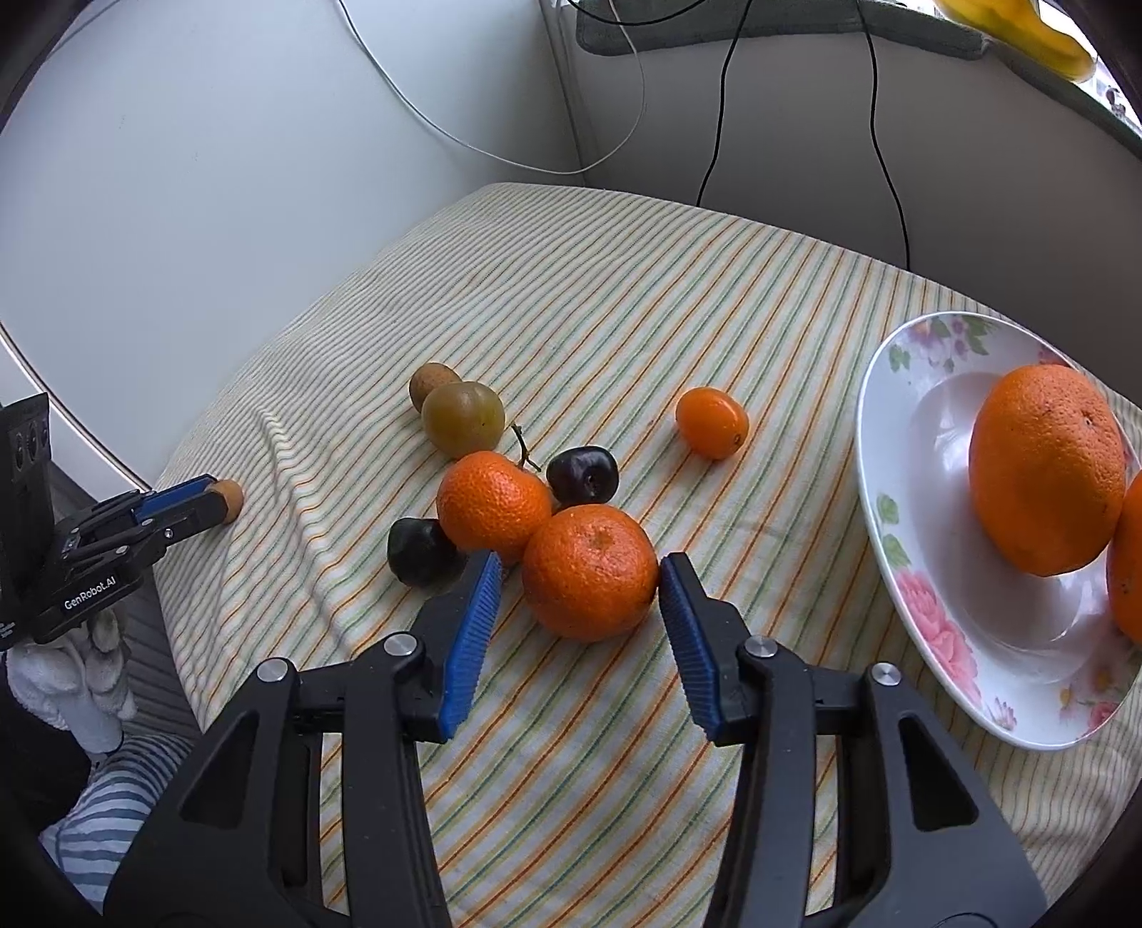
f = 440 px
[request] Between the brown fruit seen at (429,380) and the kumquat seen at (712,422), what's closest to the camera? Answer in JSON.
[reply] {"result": "kumquat"}
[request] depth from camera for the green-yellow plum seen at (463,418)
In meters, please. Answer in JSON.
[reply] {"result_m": 0.165}
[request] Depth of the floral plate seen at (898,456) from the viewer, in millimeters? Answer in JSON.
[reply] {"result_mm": 118}
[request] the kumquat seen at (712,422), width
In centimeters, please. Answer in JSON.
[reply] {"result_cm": 2.8}
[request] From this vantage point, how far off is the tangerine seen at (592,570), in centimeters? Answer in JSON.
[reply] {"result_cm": 10.7}
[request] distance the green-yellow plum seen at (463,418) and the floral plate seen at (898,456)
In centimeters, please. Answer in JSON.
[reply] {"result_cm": 15.9}
